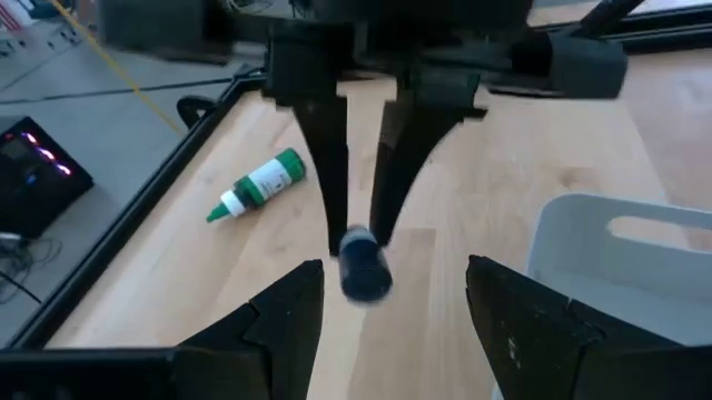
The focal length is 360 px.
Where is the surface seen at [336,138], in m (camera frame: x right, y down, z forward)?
(-0.009, -0.025, 0.138)

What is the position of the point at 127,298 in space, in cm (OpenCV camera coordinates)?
(-22.9, 9.4, 35.3)

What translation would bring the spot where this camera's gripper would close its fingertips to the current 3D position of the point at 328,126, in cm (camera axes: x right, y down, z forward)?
(-2.1, -4.8, 2.5)

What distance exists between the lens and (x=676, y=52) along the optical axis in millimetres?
420

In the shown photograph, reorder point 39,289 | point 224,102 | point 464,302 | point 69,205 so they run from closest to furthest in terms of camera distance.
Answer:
point 464,302 < point 224,102 < point 39,289 < point 69,205

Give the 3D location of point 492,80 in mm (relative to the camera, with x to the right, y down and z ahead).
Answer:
(51, -47, 138)

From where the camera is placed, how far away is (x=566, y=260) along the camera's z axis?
263 millimetres

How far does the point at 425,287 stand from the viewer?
28.9 cm

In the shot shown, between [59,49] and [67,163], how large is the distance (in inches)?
142.97

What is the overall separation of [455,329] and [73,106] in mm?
4041

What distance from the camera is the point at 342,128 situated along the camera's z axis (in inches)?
5.33

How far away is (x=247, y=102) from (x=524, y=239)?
46.9cm

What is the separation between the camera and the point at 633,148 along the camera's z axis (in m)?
0.338

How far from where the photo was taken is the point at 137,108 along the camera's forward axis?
2828mm

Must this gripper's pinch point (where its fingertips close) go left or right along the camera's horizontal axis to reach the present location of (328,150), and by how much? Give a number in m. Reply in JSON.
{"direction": "left", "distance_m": 0.022}

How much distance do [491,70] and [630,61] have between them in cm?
42.2

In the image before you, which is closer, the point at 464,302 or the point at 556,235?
the point at 556,235

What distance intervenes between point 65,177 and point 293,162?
2.369 meters

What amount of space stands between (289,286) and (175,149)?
0.498m

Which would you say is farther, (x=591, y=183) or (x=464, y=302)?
(x=591, y=183)

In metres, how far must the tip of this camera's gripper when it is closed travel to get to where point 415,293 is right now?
0.188

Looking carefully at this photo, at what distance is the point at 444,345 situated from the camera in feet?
0.833

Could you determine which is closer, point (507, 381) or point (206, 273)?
point (507, 381)

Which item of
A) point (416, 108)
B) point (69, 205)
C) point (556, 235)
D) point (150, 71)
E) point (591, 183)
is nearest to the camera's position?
point (416, 108)

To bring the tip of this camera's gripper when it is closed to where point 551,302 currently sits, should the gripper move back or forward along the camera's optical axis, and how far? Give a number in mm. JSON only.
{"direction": "back", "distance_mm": 37}

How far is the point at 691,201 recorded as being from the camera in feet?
0.941

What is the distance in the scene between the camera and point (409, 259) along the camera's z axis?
310 millimetres
